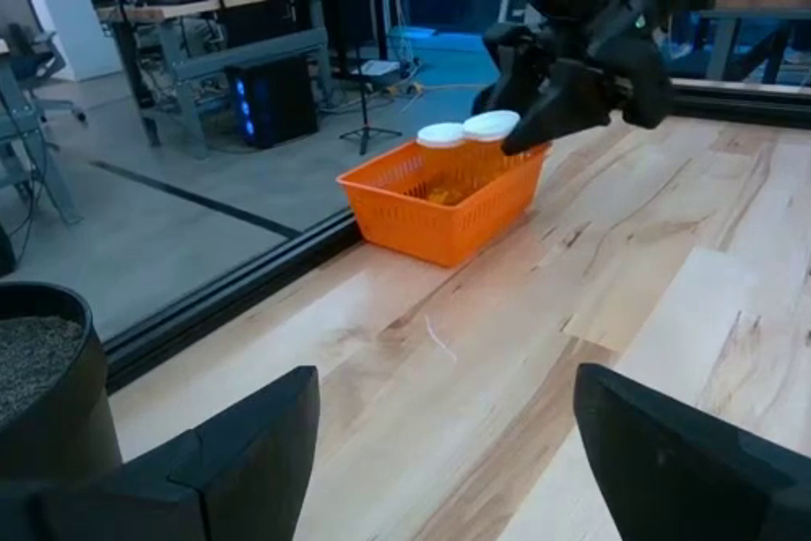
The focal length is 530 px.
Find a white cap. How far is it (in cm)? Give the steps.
Pixel: (488, 127)
Edges: (464, 125), (514, 125)
Size in pixels = 514 − 464 = 50 px
True size ≈ 4.0 cm
Depth = focal length × true size / size in pixels = 530 × 4.0 / 50 = 42.4 cm
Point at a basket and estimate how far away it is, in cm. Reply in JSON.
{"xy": [438, 233], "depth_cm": 37.3}
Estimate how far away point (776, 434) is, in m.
0.247
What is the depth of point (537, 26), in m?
0.443
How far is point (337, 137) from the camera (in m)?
3.267
